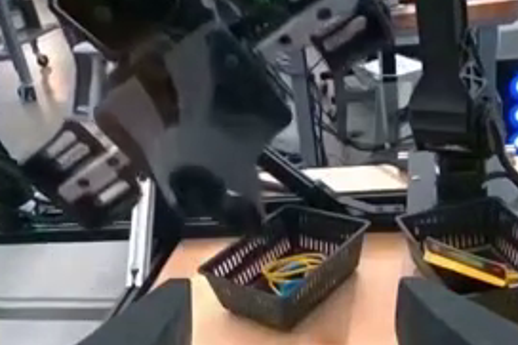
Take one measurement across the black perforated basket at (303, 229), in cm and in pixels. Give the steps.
Real size ≈ 16.8 cm
Opposite edges: (228, 309), (353, 219)
Size in pixels = √((353 - 228)² + (309 - 219)²) = 154 px
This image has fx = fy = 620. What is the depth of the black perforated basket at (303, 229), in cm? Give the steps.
Distance = focal length × real size / size in pixels = 620 × 16.8 / 154 = 67.6 cm
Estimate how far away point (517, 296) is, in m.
0.52
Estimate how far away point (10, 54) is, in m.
4.86
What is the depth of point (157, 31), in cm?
27.0
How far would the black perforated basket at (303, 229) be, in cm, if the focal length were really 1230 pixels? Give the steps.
Distance = focal length × real size / size in pixels = 1230 × 16.8 / 154 = 134.2 cm
